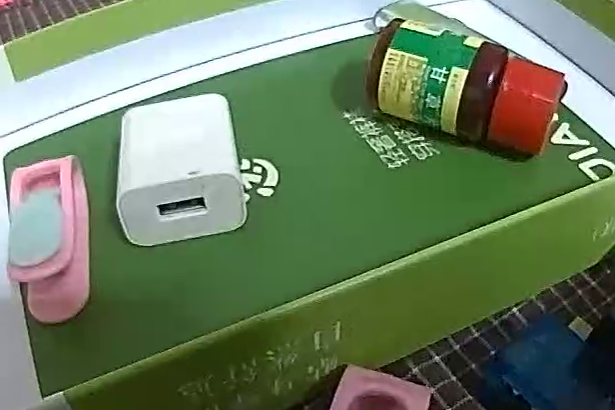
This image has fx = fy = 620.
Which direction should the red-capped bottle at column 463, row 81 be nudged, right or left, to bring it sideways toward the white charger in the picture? left
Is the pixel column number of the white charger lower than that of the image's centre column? yes
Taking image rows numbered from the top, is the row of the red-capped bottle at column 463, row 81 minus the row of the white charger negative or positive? negative
